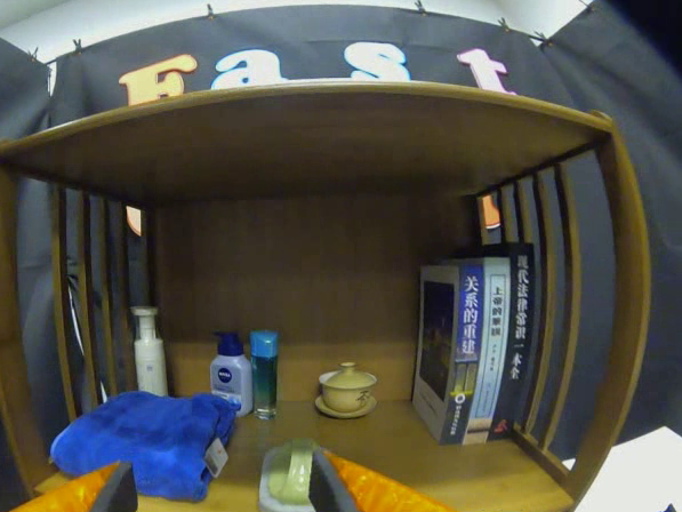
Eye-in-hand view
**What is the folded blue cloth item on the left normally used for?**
Drying or wiping things

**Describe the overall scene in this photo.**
A wooden shelf unit with slatted sides stands in front of dark fabric, with large colorful letters above it. On it are a folded blue towel, some bottles, a small lidded cup on a saucer, and a few upright books. Orange-tipped gripper fingers reach in from the bottom, near a pale green object.

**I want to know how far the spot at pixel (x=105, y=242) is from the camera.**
It's 41.0 centimetres away.

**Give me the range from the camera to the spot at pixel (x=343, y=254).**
About 58.9 centimetres from the camera.

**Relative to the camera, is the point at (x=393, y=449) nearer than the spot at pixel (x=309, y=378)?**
yes

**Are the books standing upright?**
Yes, they are upright

